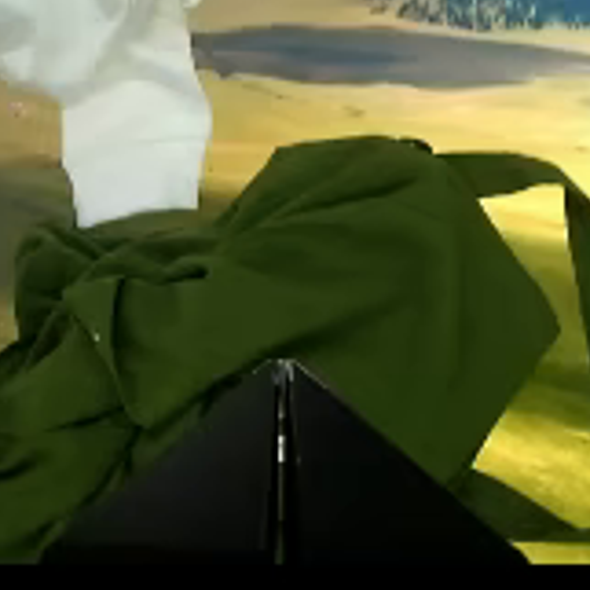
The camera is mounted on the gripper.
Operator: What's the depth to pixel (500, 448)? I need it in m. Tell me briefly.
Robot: Roughly 0.435 m from the viewpoint.
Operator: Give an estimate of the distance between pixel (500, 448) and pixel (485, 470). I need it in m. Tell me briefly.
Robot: They're about 0.015 m apart.
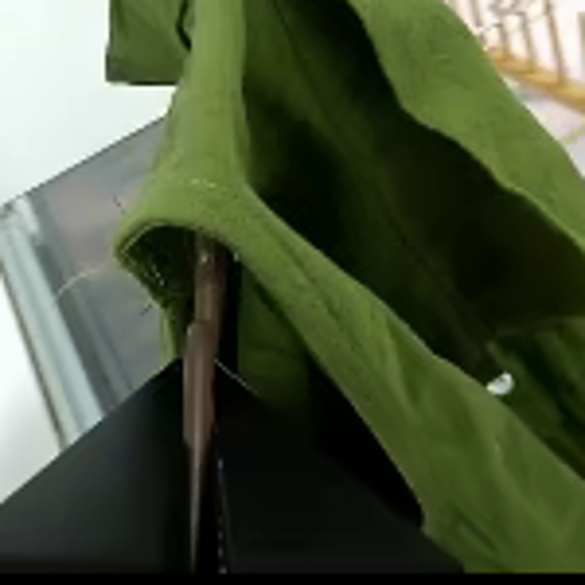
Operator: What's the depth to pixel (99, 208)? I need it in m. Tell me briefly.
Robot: Roughly 1.018 m from the viewpoint.
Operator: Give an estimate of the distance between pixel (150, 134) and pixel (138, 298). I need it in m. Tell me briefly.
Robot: They're about 0.333 m apart.
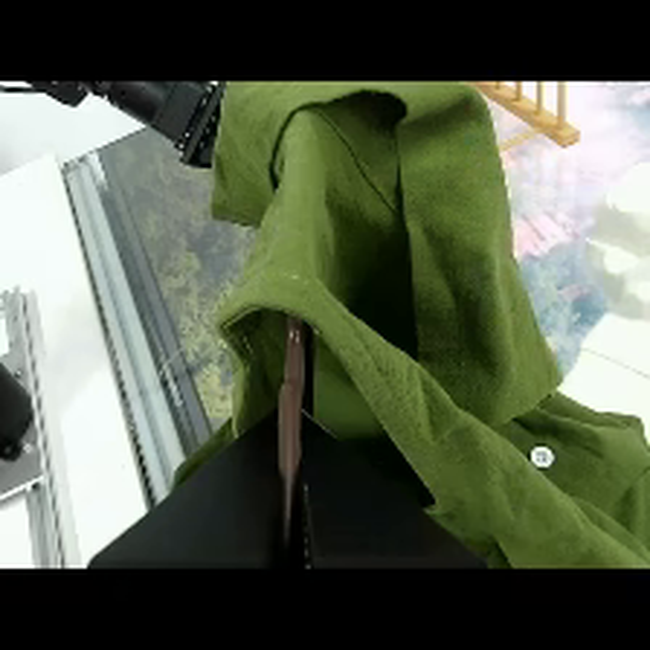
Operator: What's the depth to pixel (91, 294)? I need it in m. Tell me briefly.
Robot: Roughly 0.808 m from the viewpoint.
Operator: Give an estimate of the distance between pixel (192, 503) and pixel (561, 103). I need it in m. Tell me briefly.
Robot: They're about 0.810 m apart.
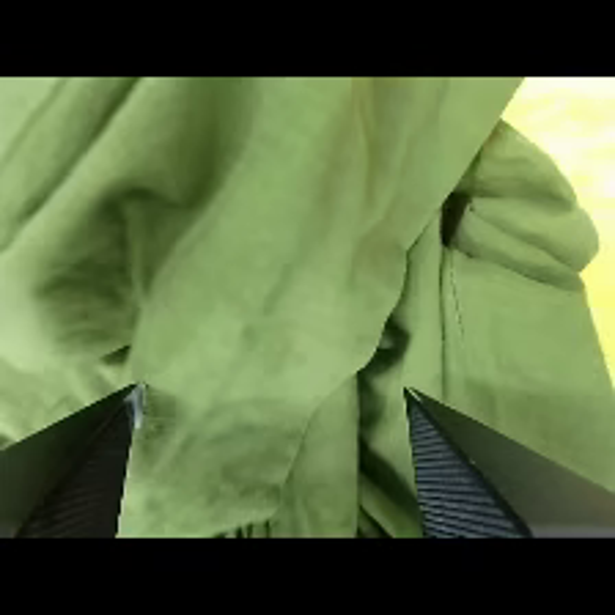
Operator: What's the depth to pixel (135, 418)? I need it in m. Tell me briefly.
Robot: Roughly 0.145 m from the viewpoint.
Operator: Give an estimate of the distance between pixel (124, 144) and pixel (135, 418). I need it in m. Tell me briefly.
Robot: They're about 0.069 m apart.
